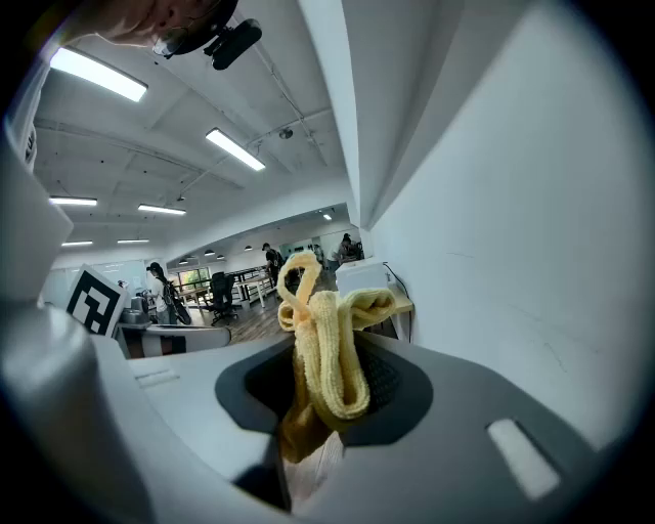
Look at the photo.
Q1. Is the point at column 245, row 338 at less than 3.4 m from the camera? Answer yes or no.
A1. Yes

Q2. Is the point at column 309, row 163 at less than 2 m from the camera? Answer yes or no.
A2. No

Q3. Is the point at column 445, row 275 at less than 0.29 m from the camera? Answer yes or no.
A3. No

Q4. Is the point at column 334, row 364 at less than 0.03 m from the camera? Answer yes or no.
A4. No

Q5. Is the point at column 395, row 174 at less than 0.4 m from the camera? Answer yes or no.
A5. No

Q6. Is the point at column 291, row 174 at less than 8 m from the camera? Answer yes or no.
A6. Yes

